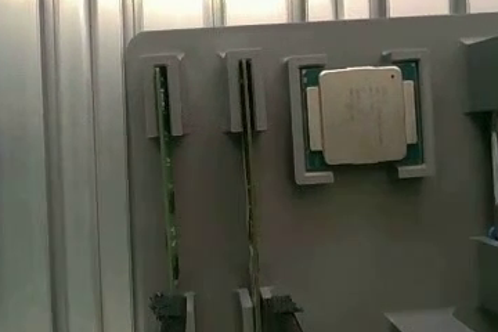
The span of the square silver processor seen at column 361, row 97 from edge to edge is 3.8 centimeters.
